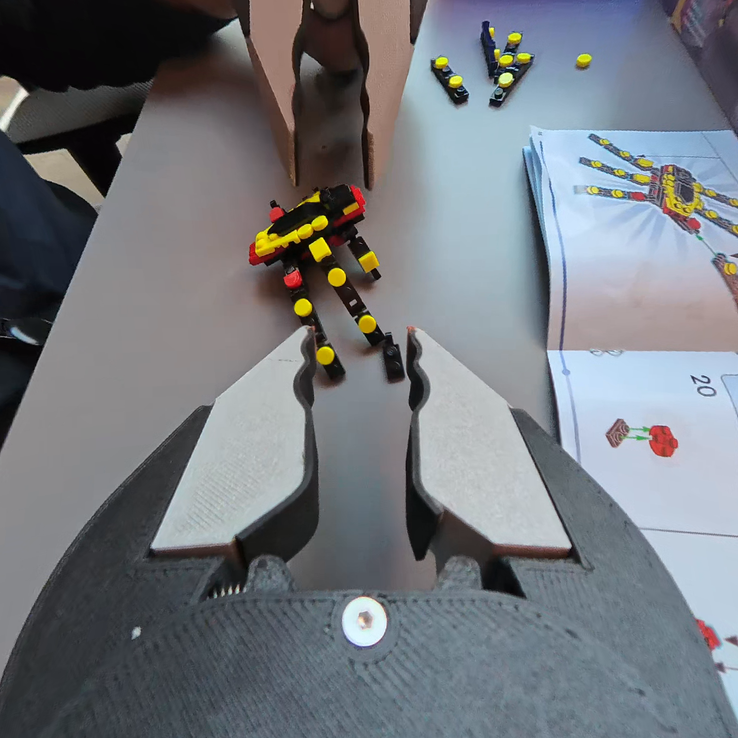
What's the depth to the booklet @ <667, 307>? 15.4 centimetres
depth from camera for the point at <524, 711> 4.3 centimetres
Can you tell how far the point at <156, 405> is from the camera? 18.4 centimetres
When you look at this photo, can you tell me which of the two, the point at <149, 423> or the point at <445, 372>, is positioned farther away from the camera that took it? The point at <149, 423>
